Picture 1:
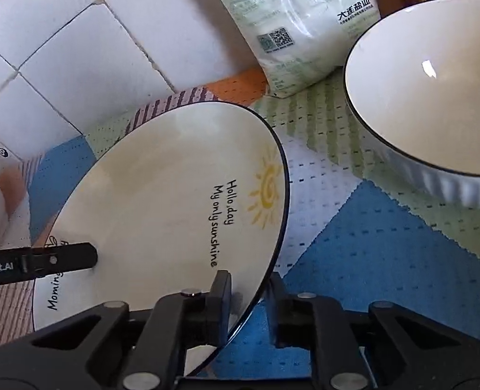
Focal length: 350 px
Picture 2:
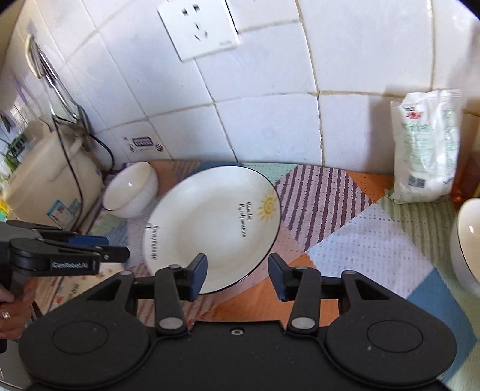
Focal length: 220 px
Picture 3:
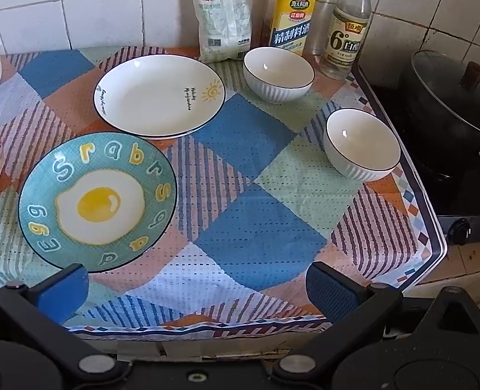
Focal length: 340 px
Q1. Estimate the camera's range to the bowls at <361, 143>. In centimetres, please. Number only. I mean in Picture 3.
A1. 48.5

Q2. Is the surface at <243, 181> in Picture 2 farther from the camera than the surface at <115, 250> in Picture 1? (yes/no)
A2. Yes.

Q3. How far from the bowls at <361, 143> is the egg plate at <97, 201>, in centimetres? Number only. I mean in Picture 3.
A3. 37.9

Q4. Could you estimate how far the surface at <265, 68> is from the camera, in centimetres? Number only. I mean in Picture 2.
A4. 23.5

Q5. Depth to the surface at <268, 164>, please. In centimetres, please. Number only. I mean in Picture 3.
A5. 47.5

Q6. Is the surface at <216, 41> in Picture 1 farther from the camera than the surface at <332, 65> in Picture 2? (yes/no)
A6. Yes.

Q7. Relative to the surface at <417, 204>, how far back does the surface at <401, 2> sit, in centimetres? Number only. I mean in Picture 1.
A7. 3.7

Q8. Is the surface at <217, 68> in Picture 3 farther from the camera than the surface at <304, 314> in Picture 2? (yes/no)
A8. Yes.

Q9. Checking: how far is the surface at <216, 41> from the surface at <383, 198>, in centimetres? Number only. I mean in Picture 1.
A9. 19.7

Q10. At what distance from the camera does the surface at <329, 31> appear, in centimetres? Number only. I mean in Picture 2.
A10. 16.6

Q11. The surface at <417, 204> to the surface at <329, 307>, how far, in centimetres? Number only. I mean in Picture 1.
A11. 9.6

